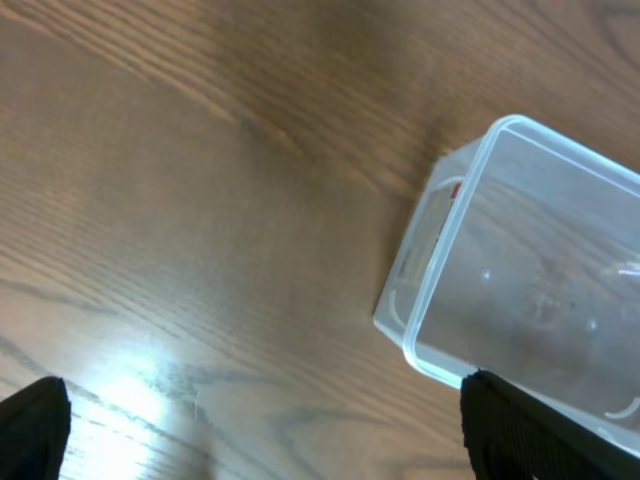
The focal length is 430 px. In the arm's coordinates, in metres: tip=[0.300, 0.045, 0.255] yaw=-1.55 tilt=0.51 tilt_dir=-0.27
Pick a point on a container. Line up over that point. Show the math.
Container: at (546, 294)
Where the gripper would land: (227, 289)
Error right in the picture ≈ 0.291 m
Error up in the picture ≈ -0.006 m
Picture right, in the arm's axes = (cos(yaw), sin(yaw)) = (cos(-1.55), sin(-1.55)) = (0.021, -1.000)
Picture up, in the arm's axes = (-sin(yaw), cos(yaw)) = (1.000, 0.021)
Move = error right × picture right + error up × picture up = 0.291 × (0.021, -1.000) + (-0.006) × (1.000, 0.021) = (0.000, -0.291) m
New position = tip + move = (0.300, 0.045) + (0.000, -0.291) = (0.300, -0.246) m
Distance to move = √(0.000² + (-0.291)²) = 0.291 m
Lined up before moving (within 0.02 m)? 0.291 ≥ 0.02, so no
